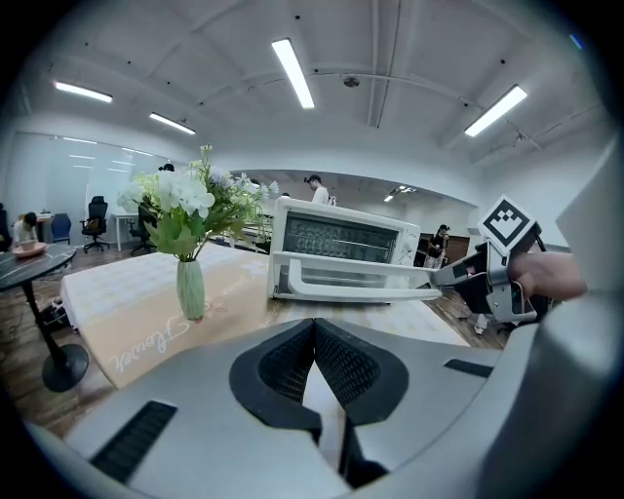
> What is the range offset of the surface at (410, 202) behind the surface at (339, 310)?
approx. 370.4 cm
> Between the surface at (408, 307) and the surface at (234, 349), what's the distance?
approx. 59.0 cm
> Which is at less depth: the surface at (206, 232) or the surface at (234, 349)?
the surface at (234, 349)
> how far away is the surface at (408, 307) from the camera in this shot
approx. 47.0 cm
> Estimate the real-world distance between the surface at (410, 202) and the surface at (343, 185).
approx. 224.7 cm
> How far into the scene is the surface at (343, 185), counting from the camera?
approx. 438.5 cm
